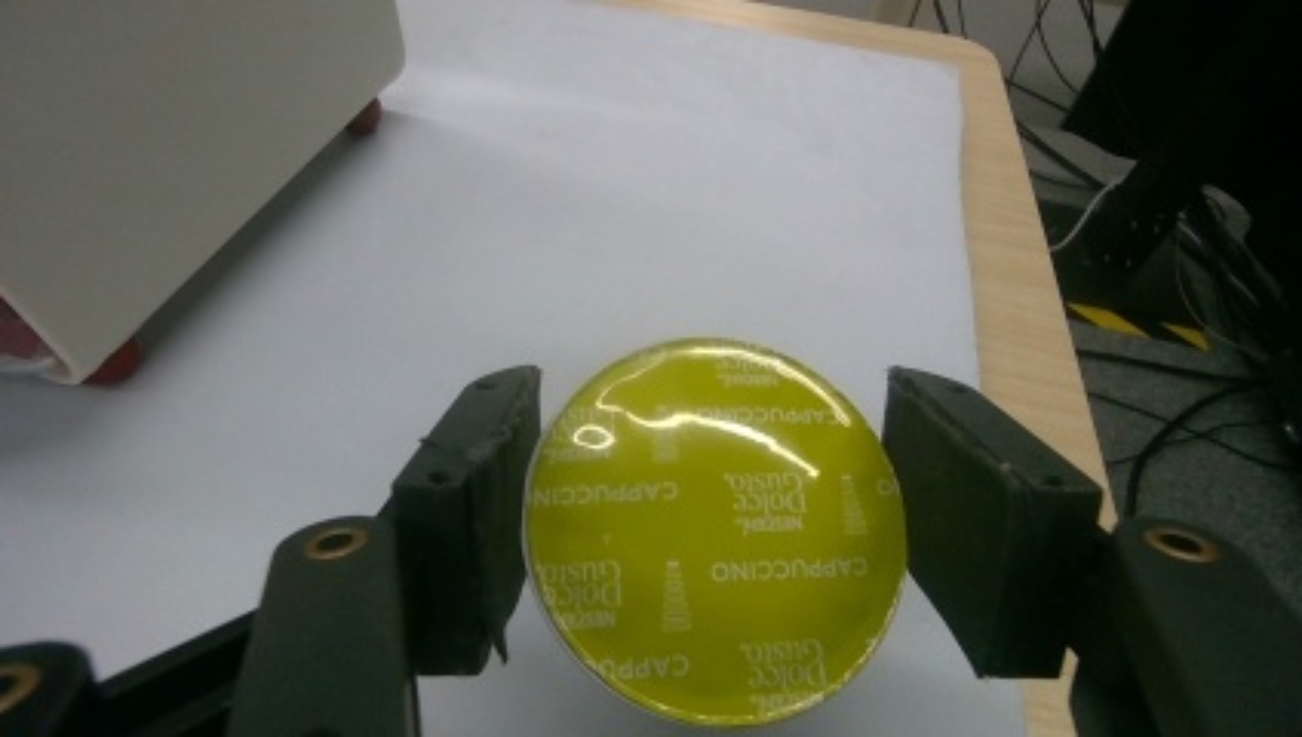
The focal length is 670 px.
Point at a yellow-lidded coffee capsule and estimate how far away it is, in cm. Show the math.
Location: (713, 532)
Edge pixels: (577, 393), (855, 671)
Size in pixels = √((855 - 577)² + (671 - 393)²) = 393 px
True size ≈ 4.4 cm
Distance from the camera = focal length × true size / size in pixels = 670 × 4.4 / 393 = 7.5 cm
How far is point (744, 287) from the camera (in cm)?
20.8
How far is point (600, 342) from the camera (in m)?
0.189
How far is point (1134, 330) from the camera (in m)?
1.144
